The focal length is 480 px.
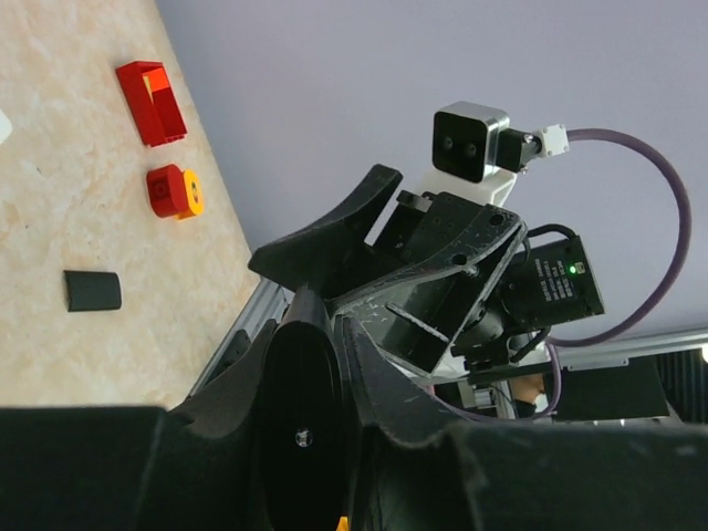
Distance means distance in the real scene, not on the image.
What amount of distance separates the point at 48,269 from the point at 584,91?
2.487ft

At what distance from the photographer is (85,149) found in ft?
1.58

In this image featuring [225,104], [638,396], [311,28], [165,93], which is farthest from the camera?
[638,396]

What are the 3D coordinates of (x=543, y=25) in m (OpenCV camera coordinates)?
(0.275, -0.350, 0.718)

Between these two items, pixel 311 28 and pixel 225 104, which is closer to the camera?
pixel 311 28

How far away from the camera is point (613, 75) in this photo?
0.74 m

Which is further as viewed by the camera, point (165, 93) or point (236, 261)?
point (236, 261)

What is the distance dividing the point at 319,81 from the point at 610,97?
0.45 meters

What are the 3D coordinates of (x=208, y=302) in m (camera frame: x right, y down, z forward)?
(-0.209, 0.053, 0.668)

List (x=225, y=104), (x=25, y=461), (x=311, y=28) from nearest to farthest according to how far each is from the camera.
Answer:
(x=25, y=461) < (x=311, y=28) < (x=225, y=104)

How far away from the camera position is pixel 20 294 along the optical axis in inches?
14.70

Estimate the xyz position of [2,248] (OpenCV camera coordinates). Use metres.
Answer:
(-0.287, -0.014, 0.365)

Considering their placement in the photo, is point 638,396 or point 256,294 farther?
point 638,396

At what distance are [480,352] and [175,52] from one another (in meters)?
0.70

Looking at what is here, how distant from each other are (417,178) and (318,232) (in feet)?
1.89

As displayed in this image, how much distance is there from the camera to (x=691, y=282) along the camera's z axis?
0.86 metres

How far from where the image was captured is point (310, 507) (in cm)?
8.7

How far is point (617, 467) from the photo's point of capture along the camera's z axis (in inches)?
1.39

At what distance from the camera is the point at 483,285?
26.8cm

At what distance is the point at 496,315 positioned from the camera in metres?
0.36

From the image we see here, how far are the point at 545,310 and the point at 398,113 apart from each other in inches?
21.16

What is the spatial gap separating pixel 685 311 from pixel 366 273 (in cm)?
81.1

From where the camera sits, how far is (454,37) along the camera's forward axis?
735 millimetres
